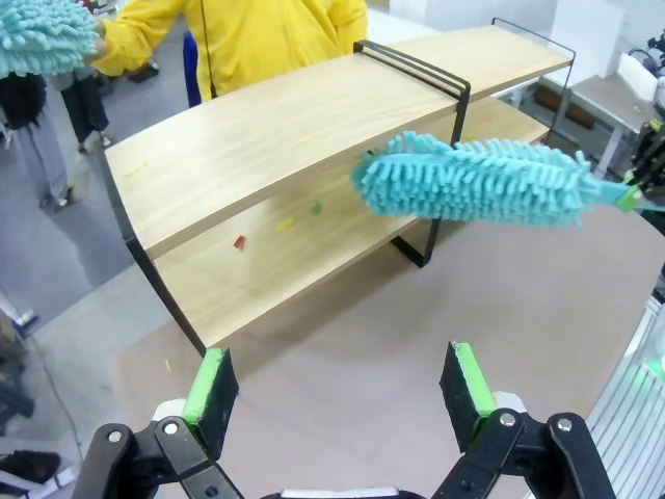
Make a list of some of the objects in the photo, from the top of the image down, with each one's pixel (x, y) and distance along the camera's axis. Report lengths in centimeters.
wooden shelf: [193, 171]; 34.1 cm
wooden shelf: [227, 277]; 49.1 cm

